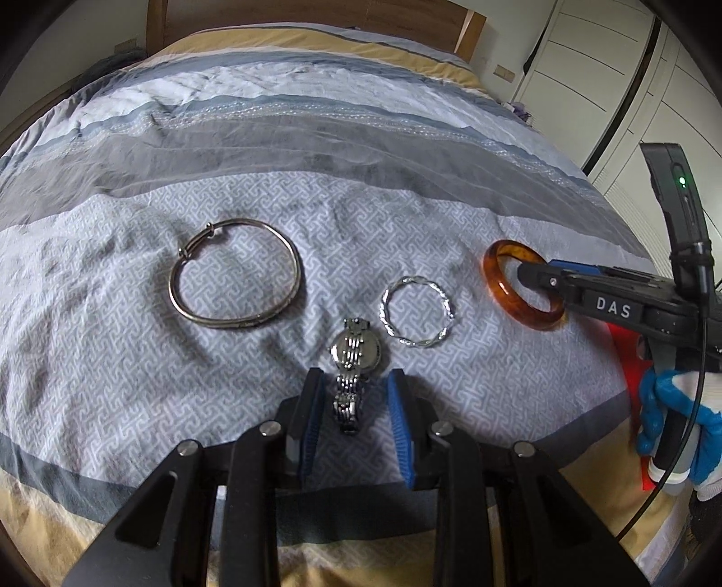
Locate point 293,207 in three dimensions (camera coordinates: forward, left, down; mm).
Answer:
(155, 38, -58)

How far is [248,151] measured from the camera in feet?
0.602

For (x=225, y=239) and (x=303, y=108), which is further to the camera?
(x=303, y=108)

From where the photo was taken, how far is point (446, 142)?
0.293m

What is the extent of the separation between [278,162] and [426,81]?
827mm

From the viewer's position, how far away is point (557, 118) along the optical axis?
3.452 ft

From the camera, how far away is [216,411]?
0.089 meters

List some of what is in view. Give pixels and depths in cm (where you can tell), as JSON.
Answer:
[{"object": "large silver bangle", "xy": [235, 285]}, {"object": "silver watch", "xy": [354, 375], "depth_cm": 11.1}, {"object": "twisted silver ring bracelet", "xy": [415, 311]}]

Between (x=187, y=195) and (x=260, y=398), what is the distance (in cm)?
13.9

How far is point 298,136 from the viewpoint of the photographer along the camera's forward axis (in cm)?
21.1

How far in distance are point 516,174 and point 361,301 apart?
0.311m

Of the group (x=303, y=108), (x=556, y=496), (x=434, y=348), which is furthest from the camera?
(x=303, y=108)

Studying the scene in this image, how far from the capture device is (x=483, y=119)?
0.477m

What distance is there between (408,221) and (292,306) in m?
0.095

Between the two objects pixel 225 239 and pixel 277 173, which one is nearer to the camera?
pixel 225 239

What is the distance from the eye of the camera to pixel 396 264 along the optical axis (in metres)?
0.151

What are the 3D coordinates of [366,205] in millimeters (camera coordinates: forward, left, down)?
(167, -6, -62)

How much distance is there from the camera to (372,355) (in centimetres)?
11.9
